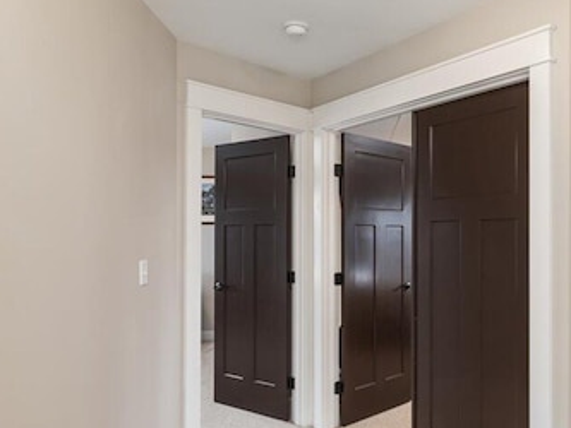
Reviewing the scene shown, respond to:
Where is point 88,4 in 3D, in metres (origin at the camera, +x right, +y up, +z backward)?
(-0.72, 0.78, -1.98)

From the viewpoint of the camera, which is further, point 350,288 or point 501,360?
point 350,288

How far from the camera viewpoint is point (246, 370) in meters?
3.76

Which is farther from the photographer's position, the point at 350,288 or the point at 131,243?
the point at 350,288

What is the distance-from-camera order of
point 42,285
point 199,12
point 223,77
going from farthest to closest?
point 223,77 > point 199,12 > point 42,285

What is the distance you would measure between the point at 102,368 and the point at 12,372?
21.6 inches

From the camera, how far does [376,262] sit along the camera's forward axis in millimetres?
3544

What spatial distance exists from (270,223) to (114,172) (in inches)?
63.3

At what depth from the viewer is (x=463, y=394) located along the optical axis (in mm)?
2365

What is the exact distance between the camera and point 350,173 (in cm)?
342

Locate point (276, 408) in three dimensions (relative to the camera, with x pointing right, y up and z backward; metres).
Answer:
(-0.04, -1.43, -3.51)

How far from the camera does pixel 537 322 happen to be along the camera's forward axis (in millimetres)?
1910

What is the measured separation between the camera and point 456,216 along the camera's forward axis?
243cm

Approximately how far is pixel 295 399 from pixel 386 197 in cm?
164

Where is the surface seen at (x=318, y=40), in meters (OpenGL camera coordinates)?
(0.21, 0.98, -2.79)

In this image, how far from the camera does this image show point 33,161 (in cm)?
163

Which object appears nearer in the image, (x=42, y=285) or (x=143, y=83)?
(x=42, y=285)

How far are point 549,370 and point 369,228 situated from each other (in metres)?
1.81

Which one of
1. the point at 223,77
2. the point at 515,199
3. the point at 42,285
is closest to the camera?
the point at 42,285

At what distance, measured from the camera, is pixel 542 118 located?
193cm

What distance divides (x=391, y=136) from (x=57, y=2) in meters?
2.94

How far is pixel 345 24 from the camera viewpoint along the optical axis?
258 cm

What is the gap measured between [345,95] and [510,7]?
1254 mm
